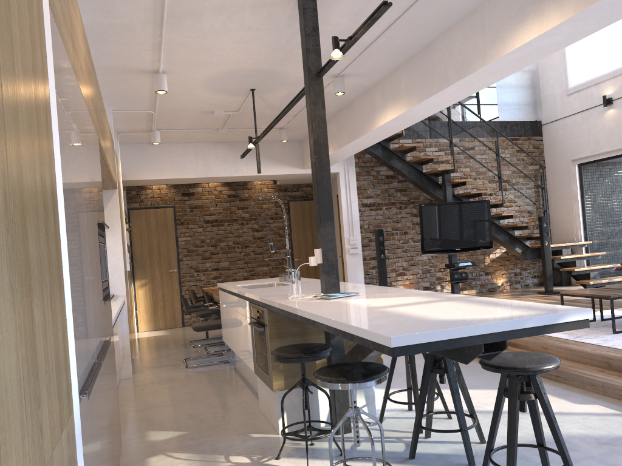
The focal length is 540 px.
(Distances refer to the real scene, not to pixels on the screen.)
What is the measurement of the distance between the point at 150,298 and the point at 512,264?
20.6 ft

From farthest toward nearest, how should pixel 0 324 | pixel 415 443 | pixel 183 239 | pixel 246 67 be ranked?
pixel 183 239 → pixel 246 67 → pixel 415 443 → pixel 0 324

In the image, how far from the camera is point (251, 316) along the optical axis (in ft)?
13.4

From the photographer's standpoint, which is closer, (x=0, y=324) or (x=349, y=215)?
(x=0, y=324)

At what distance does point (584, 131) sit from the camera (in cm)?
877

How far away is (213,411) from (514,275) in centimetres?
679

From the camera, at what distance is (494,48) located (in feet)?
12.4

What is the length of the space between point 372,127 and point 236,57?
1830 millimetres

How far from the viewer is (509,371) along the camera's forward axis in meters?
2.34

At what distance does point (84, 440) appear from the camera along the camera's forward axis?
1623 millimetres

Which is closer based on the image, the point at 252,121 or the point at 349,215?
the point at 252,121

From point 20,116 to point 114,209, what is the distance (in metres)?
4.85

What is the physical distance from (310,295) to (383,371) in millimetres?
1132

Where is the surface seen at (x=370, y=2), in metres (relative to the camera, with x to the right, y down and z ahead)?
(0.41, -1.65, 3.71)

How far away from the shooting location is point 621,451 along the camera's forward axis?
2860 millimetres

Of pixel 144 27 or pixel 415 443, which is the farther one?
pixel 144 27

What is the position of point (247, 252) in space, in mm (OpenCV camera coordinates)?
(-1154, 208, 9789)

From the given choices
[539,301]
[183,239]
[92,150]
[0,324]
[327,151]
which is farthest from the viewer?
[183,239]

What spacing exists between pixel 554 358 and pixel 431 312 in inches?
26.6

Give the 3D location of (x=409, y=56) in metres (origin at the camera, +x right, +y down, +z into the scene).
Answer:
(0.89, -1.67, 4.87)

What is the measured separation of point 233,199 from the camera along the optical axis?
9.75 meters

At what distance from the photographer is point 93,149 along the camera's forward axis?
2.82m

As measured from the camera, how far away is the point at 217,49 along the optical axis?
4.34 m
